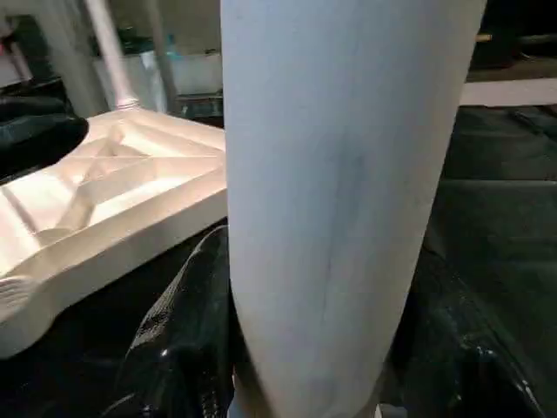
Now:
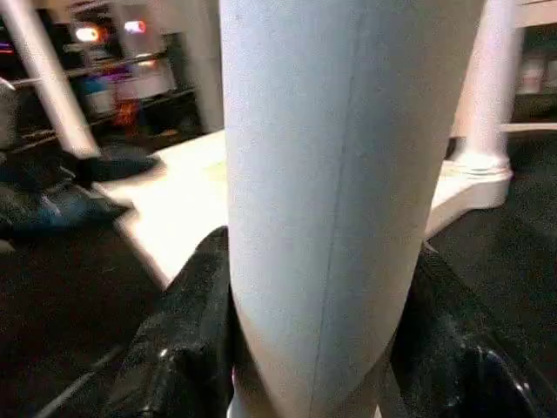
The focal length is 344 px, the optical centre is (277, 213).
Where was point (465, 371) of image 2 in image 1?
on the gripper
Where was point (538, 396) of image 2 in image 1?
on the gripper
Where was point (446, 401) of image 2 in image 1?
on the gripper
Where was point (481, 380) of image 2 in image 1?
on the gripper
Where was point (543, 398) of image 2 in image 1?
on the gripper
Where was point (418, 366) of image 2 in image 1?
on the gripper
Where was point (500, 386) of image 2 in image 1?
on the gripper
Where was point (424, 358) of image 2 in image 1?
on the gripper
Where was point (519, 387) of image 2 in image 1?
on the gripper
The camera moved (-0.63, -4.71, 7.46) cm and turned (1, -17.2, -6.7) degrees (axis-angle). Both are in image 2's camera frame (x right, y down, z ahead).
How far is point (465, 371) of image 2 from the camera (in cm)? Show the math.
Same point in image 1: it moves with the camera, so can't triangulate
Depth ≈ 5.7 cm
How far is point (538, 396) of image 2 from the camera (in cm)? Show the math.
Same point in image 1: it moves with the camera, so can't triangulate
Depth ≈ 4.8 cm
